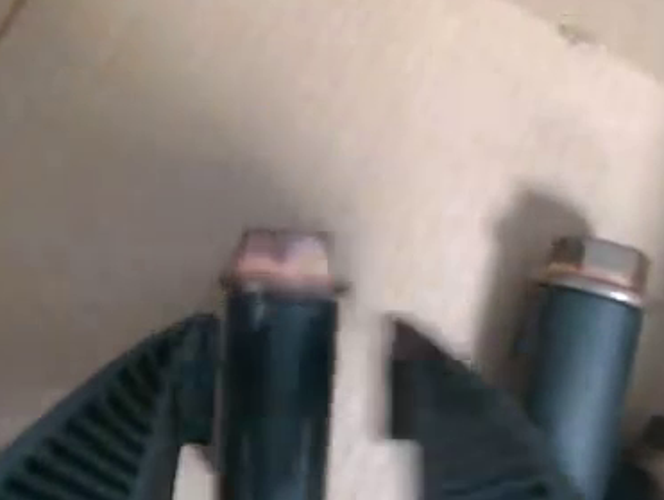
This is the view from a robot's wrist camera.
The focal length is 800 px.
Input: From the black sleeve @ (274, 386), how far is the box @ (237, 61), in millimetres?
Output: 63 mm
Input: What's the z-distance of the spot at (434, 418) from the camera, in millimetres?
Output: 108 mm
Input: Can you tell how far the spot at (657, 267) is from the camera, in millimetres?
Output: 154 mm
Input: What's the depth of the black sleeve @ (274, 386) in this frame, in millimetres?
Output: 118 mm
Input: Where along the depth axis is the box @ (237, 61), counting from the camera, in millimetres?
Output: 148 mm
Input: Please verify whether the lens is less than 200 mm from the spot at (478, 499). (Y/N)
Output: Y
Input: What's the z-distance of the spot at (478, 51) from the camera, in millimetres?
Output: 154 mm
